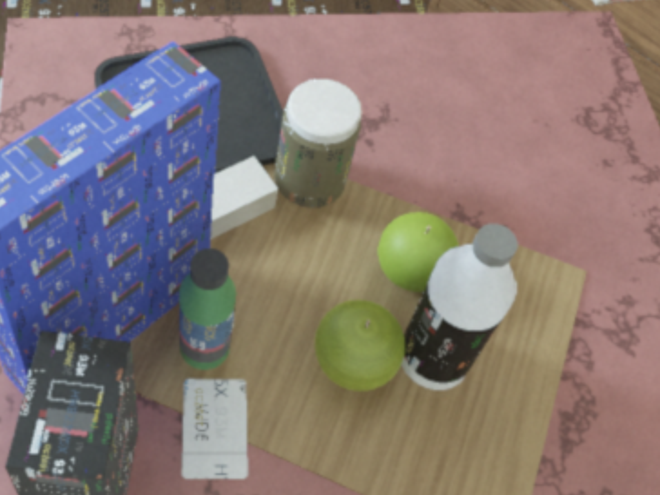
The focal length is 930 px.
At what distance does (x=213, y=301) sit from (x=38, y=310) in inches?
5.43

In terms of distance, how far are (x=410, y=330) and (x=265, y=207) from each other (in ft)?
0.64

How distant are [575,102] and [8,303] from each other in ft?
2.26

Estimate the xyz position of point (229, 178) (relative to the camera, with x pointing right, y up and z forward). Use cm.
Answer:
(-9.8, 6.7, 89.6)

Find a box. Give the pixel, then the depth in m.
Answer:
(93, 211), 0.621 m

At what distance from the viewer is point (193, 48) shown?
100.7 cm

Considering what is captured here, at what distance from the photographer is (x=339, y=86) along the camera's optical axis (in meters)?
0.86

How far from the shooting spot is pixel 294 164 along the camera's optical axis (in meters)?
0.88

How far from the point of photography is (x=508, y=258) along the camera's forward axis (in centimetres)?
69.2

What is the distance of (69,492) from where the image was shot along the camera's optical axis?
62.8 centimetres

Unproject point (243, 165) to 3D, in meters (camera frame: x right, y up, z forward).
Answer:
(-0.085, 0.080, 0.906)

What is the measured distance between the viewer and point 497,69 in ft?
3.50

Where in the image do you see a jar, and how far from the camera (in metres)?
(318, 144), 0.843 metres

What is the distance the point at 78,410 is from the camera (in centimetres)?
61.7

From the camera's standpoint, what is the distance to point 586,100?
1.06 meters

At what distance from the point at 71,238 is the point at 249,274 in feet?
0.92

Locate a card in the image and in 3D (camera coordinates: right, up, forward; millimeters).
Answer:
(214, 428), at (-99, -154, 804)
